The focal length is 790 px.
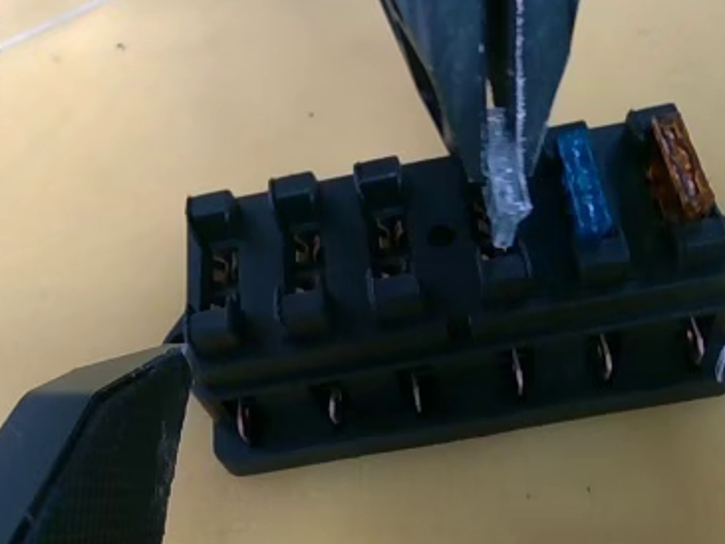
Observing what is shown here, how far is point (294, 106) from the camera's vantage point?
0.628 feet

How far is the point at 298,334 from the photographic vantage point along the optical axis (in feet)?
0.404

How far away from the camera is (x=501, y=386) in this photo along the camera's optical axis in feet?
0.428

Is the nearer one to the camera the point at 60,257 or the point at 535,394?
the point at 535,394

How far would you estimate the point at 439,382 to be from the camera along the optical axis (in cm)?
13.0

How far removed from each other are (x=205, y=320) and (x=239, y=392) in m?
0.013

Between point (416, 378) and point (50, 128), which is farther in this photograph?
point (50, 128)

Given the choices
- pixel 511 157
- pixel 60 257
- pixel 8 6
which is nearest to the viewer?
pixel 511 157

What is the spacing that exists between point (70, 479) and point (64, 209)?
0.134 metres

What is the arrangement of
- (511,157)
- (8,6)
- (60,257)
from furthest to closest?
(8,6) → (60,257) → (511,157)

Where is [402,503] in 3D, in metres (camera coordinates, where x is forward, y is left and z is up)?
(0.136, -0.007, -0.041)

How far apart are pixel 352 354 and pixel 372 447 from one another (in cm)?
2.1

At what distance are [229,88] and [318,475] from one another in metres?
0.104

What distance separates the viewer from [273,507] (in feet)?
0.461

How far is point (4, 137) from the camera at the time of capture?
20.6cm

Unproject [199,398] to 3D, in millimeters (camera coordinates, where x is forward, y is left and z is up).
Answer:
(130, 27, -21)

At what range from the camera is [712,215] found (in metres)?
0.120

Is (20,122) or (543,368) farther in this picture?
(20,122)

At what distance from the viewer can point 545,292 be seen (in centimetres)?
12.0

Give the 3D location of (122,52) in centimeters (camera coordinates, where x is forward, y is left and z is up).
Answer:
(21.5, 6.5, 5.9)

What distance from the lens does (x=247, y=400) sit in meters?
0.130

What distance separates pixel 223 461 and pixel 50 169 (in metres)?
0.101
